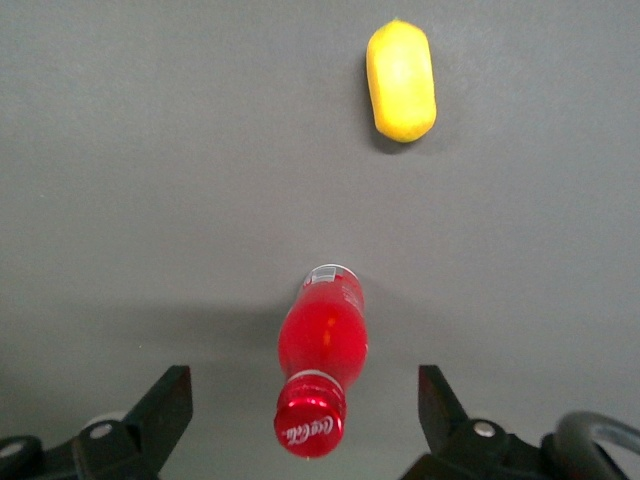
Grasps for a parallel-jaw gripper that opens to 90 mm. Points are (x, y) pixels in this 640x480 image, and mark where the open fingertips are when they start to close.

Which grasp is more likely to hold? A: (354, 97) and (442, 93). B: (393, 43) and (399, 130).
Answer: A

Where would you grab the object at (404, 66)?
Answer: [[354, 95], [438, 79]]

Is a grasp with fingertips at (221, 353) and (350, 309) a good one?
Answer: No

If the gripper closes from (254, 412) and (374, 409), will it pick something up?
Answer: Yes

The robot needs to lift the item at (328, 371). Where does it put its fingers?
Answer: [[248, 398], [374, 351]]

